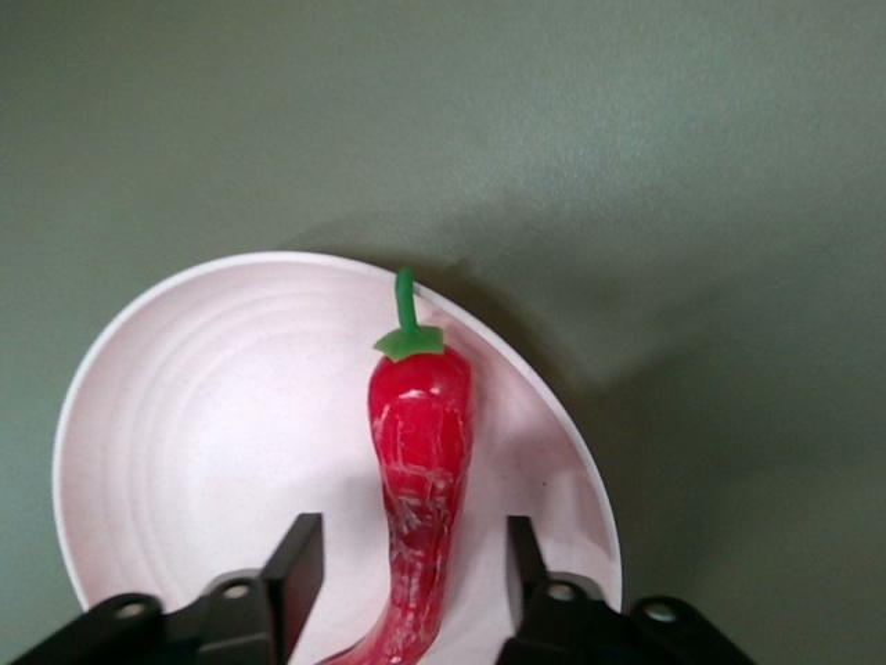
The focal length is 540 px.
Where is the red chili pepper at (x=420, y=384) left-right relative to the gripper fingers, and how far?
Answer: right 3 mm
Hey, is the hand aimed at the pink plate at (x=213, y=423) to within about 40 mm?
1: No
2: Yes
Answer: 1
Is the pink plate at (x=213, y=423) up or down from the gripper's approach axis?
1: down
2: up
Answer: 2
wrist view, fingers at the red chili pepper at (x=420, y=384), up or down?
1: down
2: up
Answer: 2
